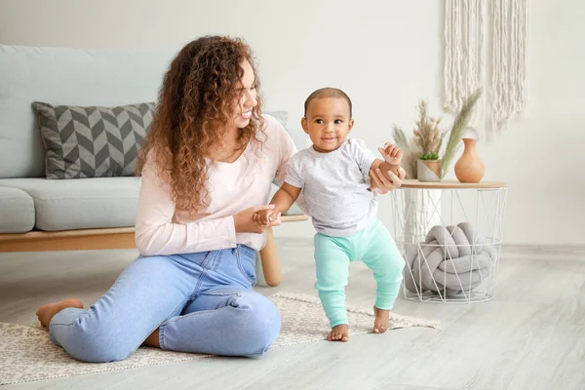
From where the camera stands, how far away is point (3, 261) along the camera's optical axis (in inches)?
140

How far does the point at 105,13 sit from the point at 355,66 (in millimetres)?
1479

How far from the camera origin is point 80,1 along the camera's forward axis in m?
4.26

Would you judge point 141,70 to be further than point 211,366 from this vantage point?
Yes

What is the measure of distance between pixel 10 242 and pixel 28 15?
2481 millimetres

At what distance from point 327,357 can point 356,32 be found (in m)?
2.20

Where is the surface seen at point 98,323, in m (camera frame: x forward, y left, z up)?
(1.68, 0.42, -0.28)

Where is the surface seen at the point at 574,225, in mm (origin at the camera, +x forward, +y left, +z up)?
(3262, -1196, -130)

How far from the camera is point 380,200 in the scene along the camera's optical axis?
3600mm

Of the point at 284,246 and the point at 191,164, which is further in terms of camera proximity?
the point at 284,246

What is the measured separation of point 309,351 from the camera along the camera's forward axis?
5.88 feet

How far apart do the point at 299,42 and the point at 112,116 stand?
1.18 metres

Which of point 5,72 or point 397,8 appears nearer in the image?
point 5,72

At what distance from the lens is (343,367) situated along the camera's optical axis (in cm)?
166

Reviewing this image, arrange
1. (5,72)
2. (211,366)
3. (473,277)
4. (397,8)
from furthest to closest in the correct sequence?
1. (397,8)
2. (5,72)
3. (473,277)
4. (211,366)

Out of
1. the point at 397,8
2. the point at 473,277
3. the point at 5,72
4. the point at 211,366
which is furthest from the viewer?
the point at 397,8

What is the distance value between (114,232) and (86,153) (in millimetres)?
485

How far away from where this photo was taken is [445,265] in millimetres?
2379

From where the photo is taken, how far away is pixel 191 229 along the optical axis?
183 centimetres

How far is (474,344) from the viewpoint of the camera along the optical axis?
185cm

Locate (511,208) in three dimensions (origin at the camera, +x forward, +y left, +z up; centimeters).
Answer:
(337, -96, -6)

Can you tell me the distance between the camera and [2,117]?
9.46 ft

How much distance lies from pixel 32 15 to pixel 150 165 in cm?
296
